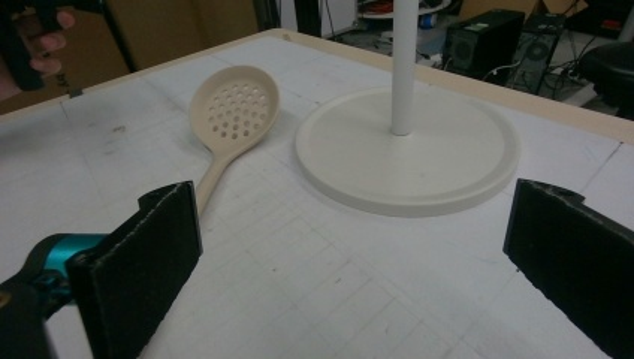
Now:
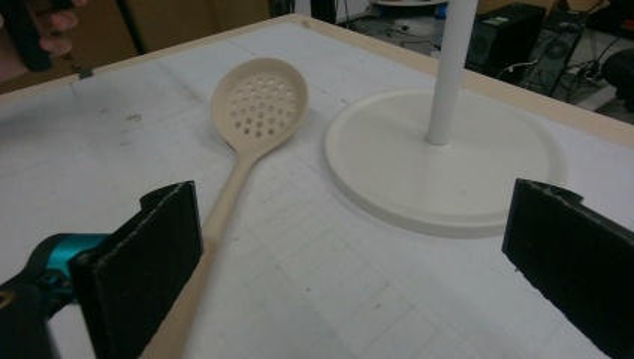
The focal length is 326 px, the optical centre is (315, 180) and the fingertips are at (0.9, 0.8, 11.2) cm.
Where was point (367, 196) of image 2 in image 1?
[332, 184]
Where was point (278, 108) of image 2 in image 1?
[253, 111]
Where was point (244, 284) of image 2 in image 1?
[216, 269]
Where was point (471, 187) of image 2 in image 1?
[430, 171]
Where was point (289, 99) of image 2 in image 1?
[262, 102]
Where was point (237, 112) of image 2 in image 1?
[214, 118]
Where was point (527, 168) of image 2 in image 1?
[483, 151]
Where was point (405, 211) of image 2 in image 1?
[368, 195]
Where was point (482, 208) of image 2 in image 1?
[439, 188]
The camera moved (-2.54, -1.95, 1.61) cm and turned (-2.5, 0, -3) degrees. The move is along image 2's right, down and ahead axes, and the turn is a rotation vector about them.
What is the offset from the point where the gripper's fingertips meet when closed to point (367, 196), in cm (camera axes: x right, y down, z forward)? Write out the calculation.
Match in image 1: (332, 184)
Lens distortion: small
With the camera's turn undone = (332, 184) rotated by (2.5, 0, 3) degrees = (332, 171)
Shift in x = 332 - 367 = -35 px
Pixels from centre = 332 - 315 = 17 px
Depth = (focal length * move right - pixels from centre * move ahead) / shift = (326 * (-2.54) - 17 * 1.61) / (-35) = (-828.04 - 27.37) / (-35) = -855.41 / (-35) = 24.4 cm
Right of the camera = (x - centre x) * depth / focal length = (367 - 315) * 24.4 / 326 = 3.9 cm
Down from the camera = (y - centre y) * depth / focal length = (196 - 180) * 24.4 / 326 = 1.2 cm
From the fingertips = (right, down, depth) - fingertips = (3.9, 1.2, 24.4) - (0.9, 0.8, 11.2) = (3.0, 0.4, 13.2) cm
Between the fingers? no
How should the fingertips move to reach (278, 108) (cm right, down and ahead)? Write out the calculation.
Match in image 1: (253, 111)
Lens distortion: small
With the camera's turn undone = (253, 111) rotated by (2.5, 0, 3) degrees = (256, 93)
Shift in x = 256 - 278 = -22 px
Pixels from centre = 256 - 315 = -59 px
Depth = (focal length * move right - pixels from centre * move ahead) / shift = (326 * (-2.54) - (-59) * 1.61) / (-22) = (-828.04 - (-94.99)) / (-22) = -733.05 / (-22) = 33.3 cm
Right of the camera = (x - centre x) * depth / focal length = (278 - 315) * 33.3 / 326 = -3.8 cm
Down from the camera = (y - centre y) * depth / focal length = (108 - 180) * 33.3 / 326 = -7.4 cm
From the fingertips = (right, down, depth) - fingertips = (-3.8, -7.4, 33.3) - (0.9, 0.8, 11.2) = (-4.7, -8.2, 22.1) cm
Between the fingers? no
